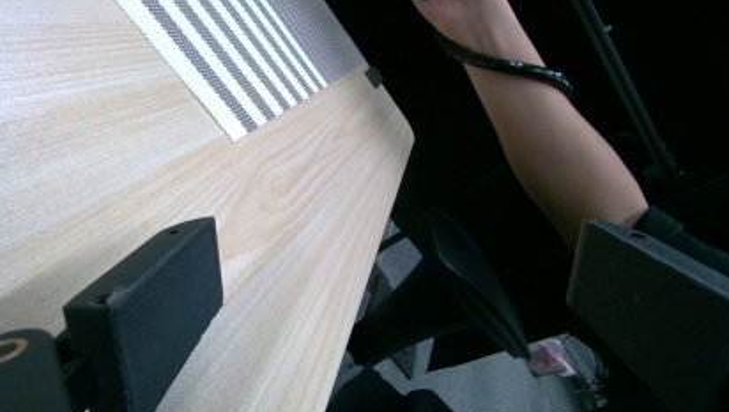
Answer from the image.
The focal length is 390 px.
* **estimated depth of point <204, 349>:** 0.117 metres
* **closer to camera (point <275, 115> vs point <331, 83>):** point <275, 115>
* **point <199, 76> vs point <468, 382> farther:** point <468, 382>
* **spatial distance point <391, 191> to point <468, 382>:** 1.726 metres
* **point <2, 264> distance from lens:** 0.087 metres
